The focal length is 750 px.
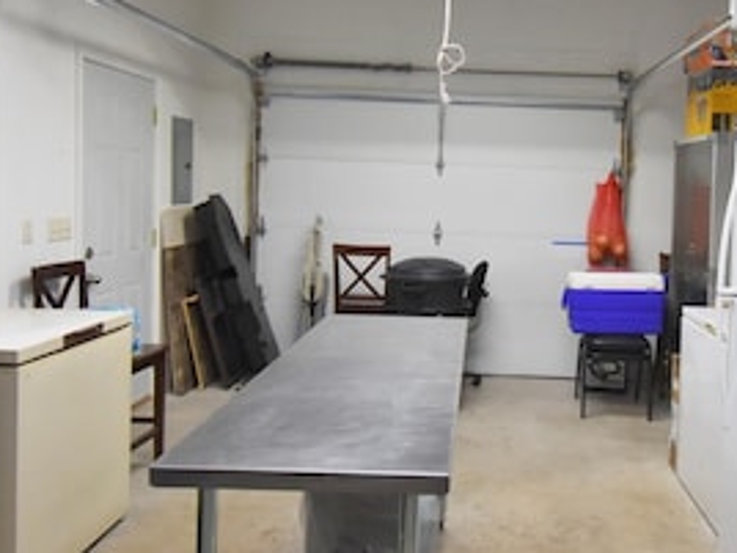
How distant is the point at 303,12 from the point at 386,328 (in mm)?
3547

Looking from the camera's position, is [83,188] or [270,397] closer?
[270,397]

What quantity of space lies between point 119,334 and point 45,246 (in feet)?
2.76

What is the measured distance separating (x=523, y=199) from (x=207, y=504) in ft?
14.2

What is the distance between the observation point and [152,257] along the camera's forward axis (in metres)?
5.05

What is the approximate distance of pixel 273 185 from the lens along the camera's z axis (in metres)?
5.97

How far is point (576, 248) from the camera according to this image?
5.61 m

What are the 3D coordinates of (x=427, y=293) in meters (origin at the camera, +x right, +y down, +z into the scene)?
(0.45, 0.10, 5.24)

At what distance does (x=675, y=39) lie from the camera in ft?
17.3

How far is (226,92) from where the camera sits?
19.1ft

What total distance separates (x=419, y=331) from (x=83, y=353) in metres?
1.25

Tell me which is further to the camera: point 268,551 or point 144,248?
point 144,248

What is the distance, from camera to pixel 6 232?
3548 mm

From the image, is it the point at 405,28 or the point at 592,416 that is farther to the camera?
the point at 405,28

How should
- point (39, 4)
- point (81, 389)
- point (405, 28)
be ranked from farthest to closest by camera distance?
point (405, 28)
point (39, 4)
point (81, 389)

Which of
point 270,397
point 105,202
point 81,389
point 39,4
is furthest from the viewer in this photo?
point 105,202

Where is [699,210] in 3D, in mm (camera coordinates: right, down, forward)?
(2092, -415, 4383)

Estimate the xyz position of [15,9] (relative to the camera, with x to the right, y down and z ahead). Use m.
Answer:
(-1.50, -1.18, 3.49)

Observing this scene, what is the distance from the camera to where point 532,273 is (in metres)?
5.69

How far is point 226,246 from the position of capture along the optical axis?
5.36 m

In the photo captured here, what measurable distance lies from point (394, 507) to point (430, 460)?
69cm

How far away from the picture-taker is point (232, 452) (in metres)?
1.71

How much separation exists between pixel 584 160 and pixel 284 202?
7.72 feet
